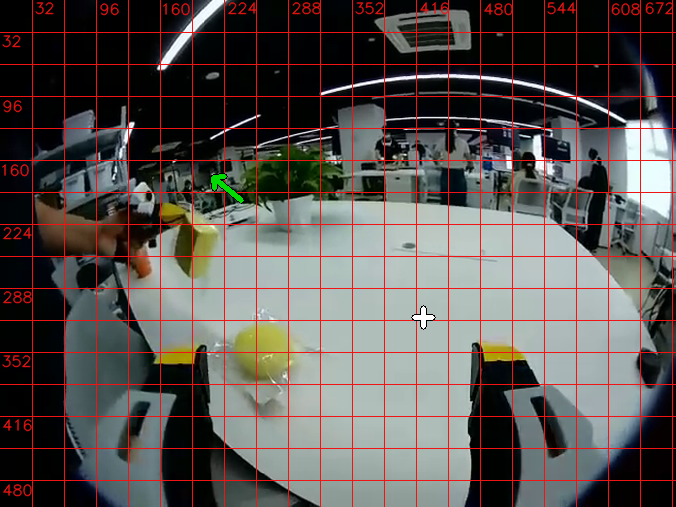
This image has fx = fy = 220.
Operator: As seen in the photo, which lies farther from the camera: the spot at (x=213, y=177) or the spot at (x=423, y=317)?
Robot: Farther: the spot at (x=213, y=177)
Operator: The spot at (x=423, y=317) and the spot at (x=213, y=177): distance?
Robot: Around 256.3 inches.
